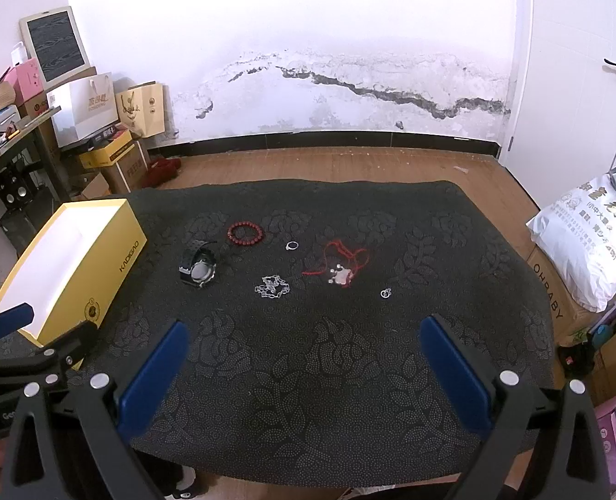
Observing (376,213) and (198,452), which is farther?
(376,213)

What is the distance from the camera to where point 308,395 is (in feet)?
1.01

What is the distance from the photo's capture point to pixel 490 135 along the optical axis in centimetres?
151.8

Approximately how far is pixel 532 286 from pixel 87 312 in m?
0.76

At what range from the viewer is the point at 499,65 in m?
1.16

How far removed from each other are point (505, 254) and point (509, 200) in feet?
3.77

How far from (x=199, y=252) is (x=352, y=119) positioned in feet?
4.83

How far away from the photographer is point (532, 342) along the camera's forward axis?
311 millimetres

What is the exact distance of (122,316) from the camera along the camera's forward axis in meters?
0.39

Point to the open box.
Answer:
(69, 271)

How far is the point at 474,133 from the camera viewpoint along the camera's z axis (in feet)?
5.02

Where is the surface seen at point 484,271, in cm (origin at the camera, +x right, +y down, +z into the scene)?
(30.4, 3.9, 41.7)

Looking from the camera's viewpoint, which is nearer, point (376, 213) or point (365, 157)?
point (376, 213)

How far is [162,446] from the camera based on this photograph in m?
0.25

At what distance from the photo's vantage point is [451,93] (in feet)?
4.51

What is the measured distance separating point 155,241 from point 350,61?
1423mm

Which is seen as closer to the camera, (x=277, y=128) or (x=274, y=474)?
(x=274, y=474)

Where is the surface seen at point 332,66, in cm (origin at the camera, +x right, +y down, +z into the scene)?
(14.3, -103.1, 134.5)

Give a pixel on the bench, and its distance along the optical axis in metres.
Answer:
[350, 377], 0.323 metres
